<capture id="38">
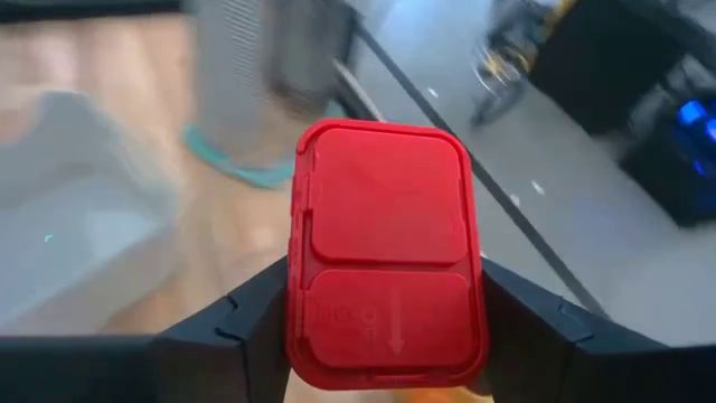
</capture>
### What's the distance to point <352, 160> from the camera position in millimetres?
90 millimeters

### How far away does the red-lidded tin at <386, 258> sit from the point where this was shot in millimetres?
83 millimeters

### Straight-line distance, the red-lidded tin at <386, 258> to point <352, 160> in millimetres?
25 millimeters

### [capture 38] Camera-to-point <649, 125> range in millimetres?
1878 millimeters

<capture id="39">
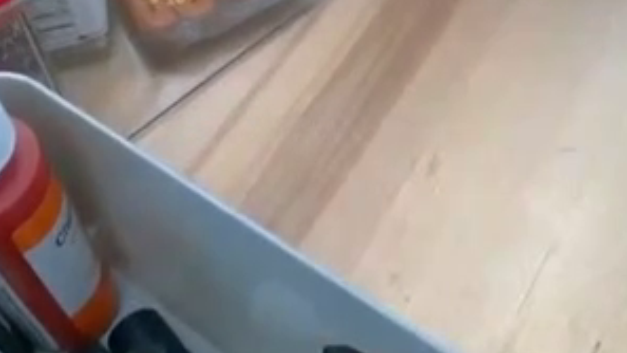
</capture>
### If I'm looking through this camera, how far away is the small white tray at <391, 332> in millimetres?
128 millimeters

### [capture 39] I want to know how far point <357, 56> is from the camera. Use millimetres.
285 millimeters

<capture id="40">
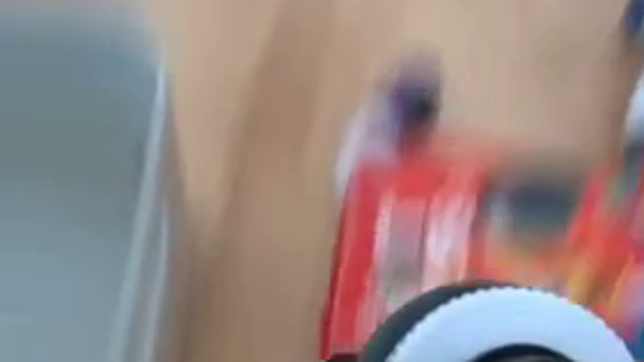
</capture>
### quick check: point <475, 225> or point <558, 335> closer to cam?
point <558, 335>

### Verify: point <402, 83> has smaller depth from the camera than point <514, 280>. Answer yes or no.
no

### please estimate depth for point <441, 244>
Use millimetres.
199 millimeters

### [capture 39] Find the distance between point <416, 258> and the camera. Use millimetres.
229 millimeters

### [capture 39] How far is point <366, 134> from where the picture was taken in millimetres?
262 millimeters

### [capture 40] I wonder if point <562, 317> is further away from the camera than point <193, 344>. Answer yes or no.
no

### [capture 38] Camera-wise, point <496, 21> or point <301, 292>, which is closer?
point <301, 292>

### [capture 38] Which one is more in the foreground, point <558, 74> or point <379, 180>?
point <379, 180>

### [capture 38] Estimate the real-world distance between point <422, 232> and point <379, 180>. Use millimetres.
16 millimeters

